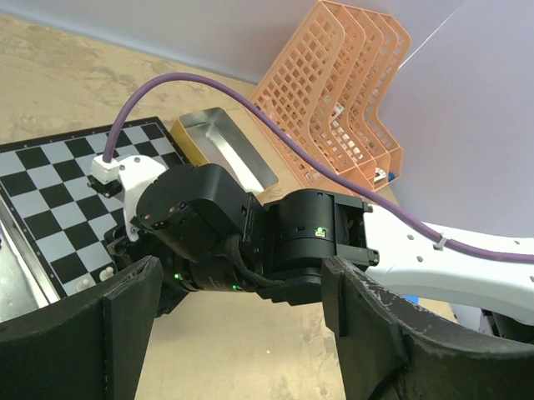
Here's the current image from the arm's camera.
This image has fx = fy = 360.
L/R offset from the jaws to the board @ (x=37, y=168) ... 29.0 centimetres left.
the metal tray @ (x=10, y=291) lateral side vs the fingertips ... Left.
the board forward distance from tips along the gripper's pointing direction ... 26.7 centimetres.
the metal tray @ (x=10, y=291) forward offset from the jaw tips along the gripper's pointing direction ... 11.2 centimetres.
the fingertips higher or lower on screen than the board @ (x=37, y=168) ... Lower.
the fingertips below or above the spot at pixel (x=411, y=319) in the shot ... Above.
